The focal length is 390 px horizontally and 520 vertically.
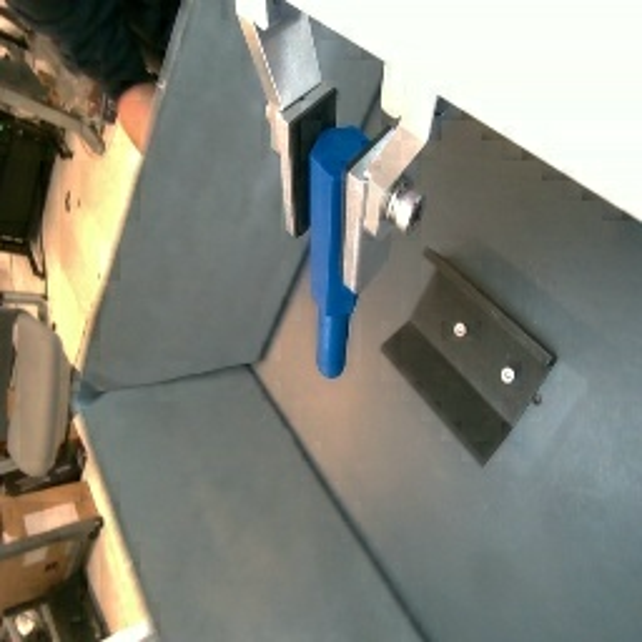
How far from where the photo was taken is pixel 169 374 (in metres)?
0.527

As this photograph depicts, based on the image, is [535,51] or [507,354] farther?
[507,354]

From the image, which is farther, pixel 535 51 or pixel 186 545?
pixel 186 545

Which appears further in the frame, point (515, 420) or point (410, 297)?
point (410, 297)

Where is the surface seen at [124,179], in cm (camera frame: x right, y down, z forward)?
(-113.1, -63.3, 231.7)

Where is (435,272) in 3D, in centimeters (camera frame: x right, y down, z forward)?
(11.8, -3.6, 38.2)

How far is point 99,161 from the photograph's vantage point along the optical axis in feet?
8.298

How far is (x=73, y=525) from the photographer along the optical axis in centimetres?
210.9

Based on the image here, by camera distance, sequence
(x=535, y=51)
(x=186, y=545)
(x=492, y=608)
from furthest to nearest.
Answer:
(x=186, y=545) > (x=492, y=608) > (x=535, y=51)

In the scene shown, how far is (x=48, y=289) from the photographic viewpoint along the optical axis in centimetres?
297.9

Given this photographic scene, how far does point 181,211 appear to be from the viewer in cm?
46.9

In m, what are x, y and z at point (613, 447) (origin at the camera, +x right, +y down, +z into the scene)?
(0.231, 0.073, 0.299)

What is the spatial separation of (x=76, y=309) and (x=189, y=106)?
2678mm

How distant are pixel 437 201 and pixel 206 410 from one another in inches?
13.24

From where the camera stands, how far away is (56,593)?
2.261 m

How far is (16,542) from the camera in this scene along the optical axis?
1.918 metres

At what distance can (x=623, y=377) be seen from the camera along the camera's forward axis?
297 mm

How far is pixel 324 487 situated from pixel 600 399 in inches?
10.98

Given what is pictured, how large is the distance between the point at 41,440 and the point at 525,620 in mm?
1952

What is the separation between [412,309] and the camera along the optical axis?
1.317 ft

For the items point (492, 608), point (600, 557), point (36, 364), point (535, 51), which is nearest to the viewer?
point (535, 51)

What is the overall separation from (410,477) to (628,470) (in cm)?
17.7

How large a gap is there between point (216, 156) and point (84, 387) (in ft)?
0.936
